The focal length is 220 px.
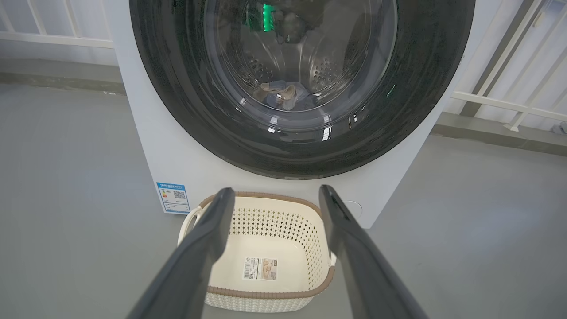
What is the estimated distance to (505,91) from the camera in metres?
1.084

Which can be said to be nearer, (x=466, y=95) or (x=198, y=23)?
(x=198, y=23)

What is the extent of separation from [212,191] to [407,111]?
1.421 ft

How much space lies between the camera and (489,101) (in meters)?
1.113

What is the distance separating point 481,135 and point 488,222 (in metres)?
0.642

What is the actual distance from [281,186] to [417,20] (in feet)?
1.269

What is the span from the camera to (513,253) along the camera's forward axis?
598 mm

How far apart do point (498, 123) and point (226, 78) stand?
154.6cm

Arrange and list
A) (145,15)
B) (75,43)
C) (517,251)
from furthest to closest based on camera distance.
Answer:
(75,43)
(517,251)
(145,15)

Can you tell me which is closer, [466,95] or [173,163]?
[173,163]

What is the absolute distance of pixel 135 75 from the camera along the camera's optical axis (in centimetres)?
35.8

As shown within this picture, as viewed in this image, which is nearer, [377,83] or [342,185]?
[377,83]

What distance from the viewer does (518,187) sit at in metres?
0.880

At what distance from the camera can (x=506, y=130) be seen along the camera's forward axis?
1.115m

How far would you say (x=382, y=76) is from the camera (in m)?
0.342

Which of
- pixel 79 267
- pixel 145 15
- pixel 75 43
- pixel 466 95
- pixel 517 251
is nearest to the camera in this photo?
pixel 145 15

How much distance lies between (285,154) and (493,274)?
2.132 feet

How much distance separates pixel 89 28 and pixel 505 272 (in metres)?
1.647

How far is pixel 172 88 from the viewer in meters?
0.339

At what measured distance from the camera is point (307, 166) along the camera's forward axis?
416mm

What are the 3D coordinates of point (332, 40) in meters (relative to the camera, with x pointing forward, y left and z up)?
(0.336, -0.079, 0.179)

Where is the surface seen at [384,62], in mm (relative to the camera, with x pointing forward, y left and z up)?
(332, -160, 142)

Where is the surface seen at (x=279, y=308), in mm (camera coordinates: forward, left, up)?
(381, 5, -277)
